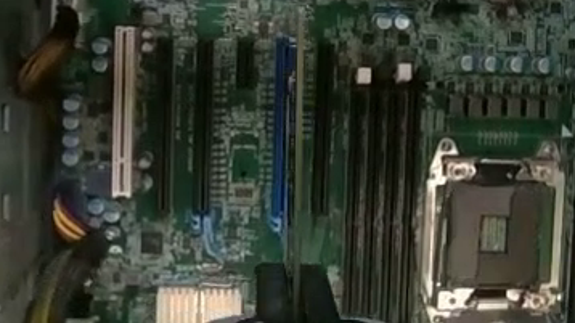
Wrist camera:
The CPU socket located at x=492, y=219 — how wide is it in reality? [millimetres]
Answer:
77 millimetres
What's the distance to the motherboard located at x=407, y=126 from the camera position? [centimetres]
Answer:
33.3 centimetres
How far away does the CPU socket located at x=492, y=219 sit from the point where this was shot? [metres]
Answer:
0.338 metres
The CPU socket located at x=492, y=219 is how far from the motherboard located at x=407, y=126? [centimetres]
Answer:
6.9 centimetres
